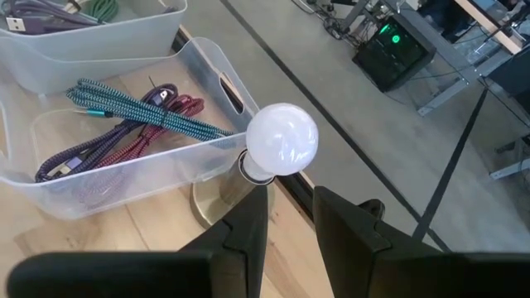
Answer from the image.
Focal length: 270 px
(1) how far to the white bulb lamp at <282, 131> from the fingertips
In inches, please.
Solution: 3.9 inches
(2) how far to the white bin at <45, 127> from the fingertips
In inches, please.
Solution: 10.9 inches
